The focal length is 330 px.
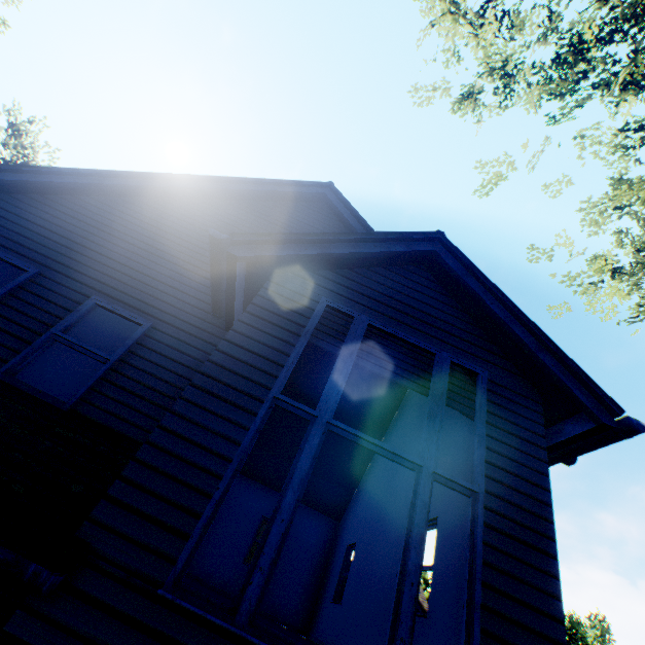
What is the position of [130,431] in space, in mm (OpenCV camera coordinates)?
(-2397, 1357, 4102)

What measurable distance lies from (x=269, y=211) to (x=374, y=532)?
29.2 ft

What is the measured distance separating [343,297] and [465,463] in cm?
416

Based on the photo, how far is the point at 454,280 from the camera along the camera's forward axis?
17.3 ft

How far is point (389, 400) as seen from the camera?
40.0 ft

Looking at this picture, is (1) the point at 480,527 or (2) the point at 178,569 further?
(1) the point at 480,527

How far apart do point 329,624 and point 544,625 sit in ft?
29.1

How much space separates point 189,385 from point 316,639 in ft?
35.7

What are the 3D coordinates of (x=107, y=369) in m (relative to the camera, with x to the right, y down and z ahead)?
(-2.92, 0.64, 4.47)

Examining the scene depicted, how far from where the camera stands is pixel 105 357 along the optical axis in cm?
456

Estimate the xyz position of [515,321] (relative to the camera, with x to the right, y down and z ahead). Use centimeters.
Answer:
(269, -2, 458)

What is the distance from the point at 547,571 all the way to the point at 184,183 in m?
8.12

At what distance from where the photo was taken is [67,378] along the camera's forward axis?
9554 millimetres

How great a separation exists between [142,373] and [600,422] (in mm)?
5818

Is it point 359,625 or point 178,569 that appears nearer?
point 178,569

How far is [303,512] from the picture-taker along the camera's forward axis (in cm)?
1292

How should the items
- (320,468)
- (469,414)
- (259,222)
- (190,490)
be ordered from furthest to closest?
(320,468) → (259,222) → (469,414) → (190,490)

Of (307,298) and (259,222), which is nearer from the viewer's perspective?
(307,298)

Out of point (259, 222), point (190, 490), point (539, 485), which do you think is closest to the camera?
point (190, 490)

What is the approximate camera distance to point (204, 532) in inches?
109

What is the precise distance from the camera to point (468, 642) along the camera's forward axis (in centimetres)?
274

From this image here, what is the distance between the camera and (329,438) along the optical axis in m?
12.7

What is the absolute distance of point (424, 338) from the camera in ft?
15.4
